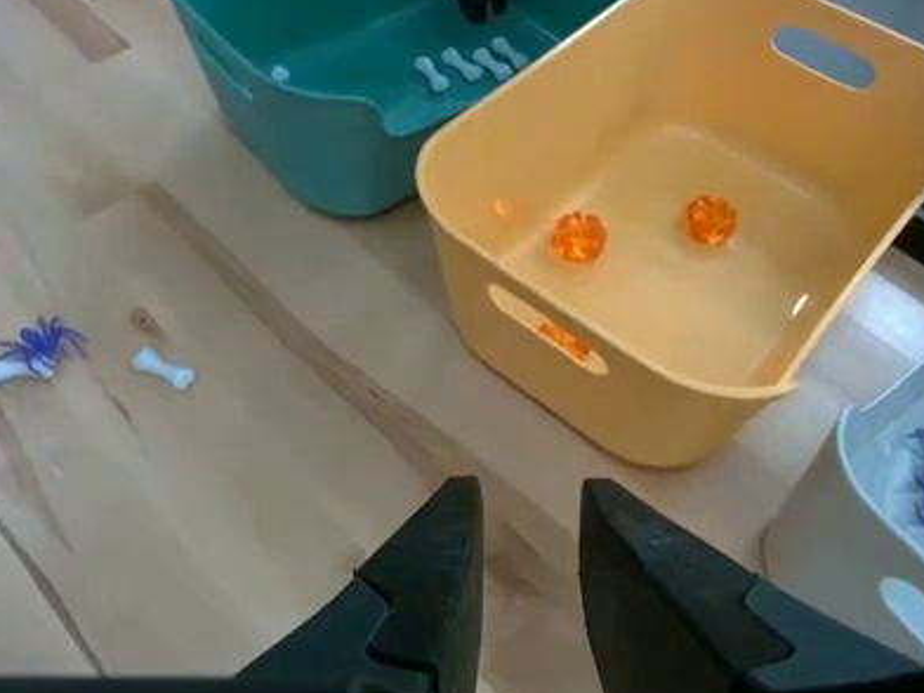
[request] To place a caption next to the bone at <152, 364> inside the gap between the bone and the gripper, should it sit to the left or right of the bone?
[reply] right
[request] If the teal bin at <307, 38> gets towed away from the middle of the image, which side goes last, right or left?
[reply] right
